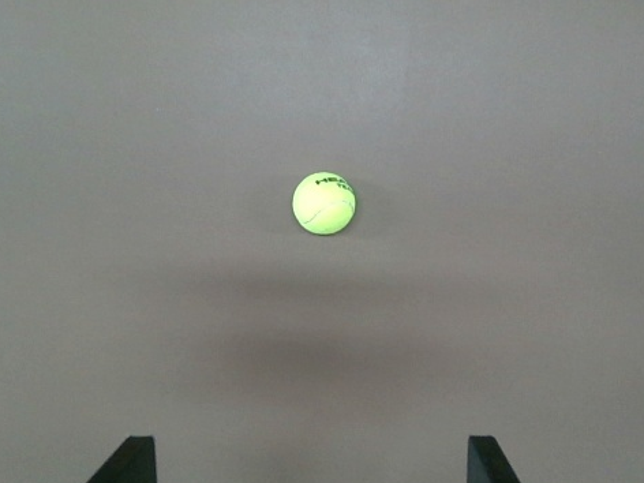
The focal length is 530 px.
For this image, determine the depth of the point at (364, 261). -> 0.605 m.
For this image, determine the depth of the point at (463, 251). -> 0.598 m.
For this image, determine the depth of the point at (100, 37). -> 0.576 m.
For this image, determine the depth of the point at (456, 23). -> 0.556 m.
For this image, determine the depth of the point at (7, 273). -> 0.626 m.
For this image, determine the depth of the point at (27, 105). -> 0.592 m.
